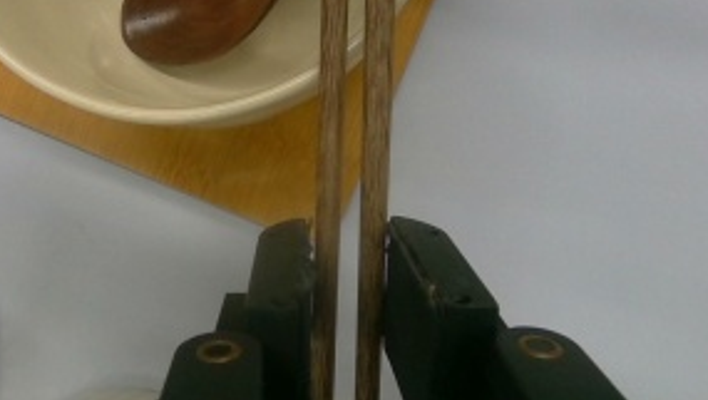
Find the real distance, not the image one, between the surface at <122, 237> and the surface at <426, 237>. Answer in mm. approx. 123 mm
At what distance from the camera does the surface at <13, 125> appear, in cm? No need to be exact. approx. 18 cm
